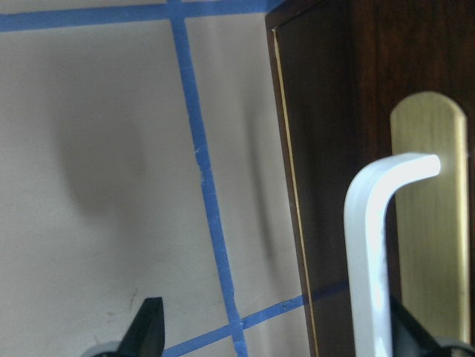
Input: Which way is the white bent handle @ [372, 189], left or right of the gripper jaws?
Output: right
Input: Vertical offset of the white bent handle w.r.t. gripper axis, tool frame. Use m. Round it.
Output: up: 0.06
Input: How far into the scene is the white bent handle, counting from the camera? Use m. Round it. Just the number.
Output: 0.13
